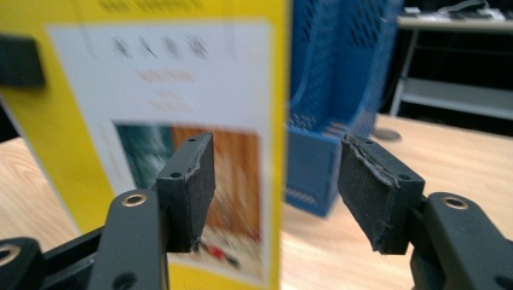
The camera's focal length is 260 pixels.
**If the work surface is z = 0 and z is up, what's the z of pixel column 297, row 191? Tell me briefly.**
Relative to the work surface, the height of pixel column 297, row 191 is 2.4 cm.

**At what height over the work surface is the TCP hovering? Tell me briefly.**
The tool tip's height over the work surface is 14.6 cm.

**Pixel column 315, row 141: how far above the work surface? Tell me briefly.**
Relative to the work surface, the height of pixel column 315, row 141 is 9.0 cm.

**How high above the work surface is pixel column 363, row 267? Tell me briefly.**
Relative to the work surface, the height of pixel column 363, row 267 is 0.0 cm.

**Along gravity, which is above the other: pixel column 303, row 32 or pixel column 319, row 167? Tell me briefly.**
The one that's higher is pixel column 303, row 32.

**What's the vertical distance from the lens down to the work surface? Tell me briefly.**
The lens's height over the work surface is 20.5 cm.

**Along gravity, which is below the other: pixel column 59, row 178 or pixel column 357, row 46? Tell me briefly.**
Of pixel column 59, row 178 and pixel column 357, row 46, pixel column 59, row 178 is lower.

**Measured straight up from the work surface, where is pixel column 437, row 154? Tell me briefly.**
Pixel column 437, row 154 is 0.0 cm above the work surface.

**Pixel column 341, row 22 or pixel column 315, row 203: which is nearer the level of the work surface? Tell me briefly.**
The one that's lower is pixel column 315, row 203.

